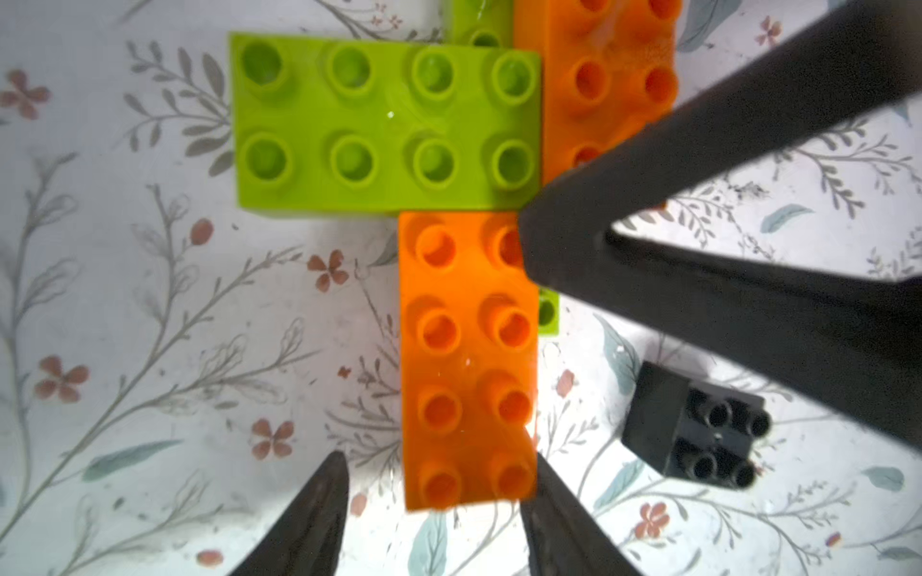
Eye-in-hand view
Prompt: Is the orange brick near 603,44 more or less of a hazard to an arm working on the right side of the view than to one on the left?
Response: more

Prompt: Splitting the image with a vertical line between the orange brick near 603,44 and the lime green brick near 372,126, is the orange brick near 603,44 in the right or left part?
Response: right

